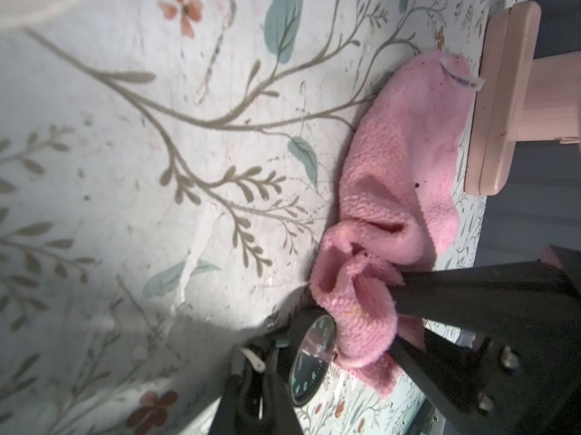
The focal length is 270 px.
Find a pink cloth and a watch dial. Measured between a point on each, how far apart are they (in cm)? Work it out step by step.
Pink cloth: pixel (397, 226), depth ~ 12.4 cm
Watch dial: pixel (313, 359), depth ~ 11.7 cm
Gap across the image ~ 6.7 cm
Depth gap = 12.4 - 11.7 = 0.7 cm
Total distance = sqrt(gap across the image**2 + depth gap**2) = sqrt(6.7**2 + 0.7**2) = 6.7 cm
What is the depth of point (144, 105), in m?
0.06
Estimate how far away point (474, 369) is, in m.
0.12
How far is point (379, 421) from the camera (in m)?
0.25
